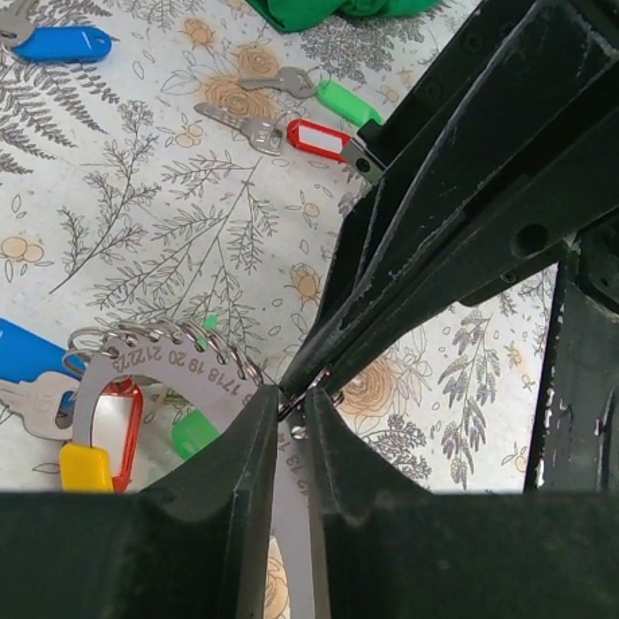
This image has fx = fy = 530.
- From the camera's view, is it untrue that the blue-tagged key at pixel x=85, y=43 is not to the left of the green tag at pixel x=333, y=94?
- yes
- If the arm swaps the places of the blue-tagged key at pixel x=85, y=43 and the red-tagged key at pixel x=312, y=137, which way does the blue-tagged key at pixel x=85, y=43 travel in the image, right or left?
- right
